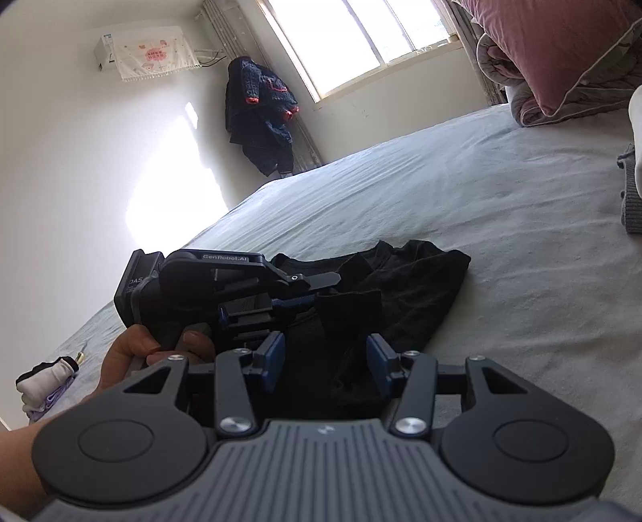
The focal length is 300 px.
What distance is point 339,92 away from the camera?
2.244 meters

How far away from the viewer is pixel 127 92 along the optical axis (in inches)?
63.18

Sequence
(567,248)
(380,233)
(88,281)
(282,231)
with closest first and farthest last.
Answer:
(567,248)
(380,233)
(282,231)
(88,281)

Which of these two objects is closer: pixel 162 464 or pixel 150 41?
pixel 162 464

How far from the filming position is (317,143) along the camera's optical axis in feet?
8.559

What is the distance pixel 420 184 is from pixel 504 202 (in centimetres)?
22.1

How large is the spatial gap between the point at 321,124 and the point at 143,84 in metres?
1.607

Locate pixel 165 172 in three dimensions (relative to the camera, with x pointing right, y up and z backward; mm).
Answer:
(-1150, 675, -1871)

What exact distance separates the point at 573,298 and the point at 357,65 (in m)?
2.633

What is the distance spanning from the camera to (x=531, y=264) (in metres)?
0.194

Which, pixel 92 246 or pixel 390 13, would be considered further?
pixel 390 13

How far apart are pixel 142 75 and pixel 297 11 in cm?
150.8

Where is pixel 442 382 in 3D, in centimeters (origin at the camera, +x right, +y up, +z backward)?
(3.6, -3.6, -8.2)

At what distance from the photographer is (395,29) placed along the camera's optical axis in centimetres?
180.8

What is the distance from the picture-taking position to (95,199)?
144.2cm

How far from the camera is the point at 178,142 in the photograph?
6.487ft

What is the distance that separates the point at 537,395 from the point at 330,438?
0.173 feet

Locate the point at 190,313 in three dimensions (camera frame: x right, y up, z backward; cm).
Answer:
(-10.3, -3.6, -21.2)

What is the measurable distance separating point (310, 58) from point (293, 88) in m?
0.342

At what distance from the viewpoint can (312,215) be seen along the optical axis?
2.191 ft

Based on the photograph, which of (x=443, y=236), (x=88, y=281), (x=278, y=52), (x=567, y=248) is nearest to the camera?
(x=567, y=248)

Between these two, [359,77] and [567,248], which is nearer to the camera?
[567,248]

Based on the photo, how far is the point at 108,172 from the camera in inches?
59.72
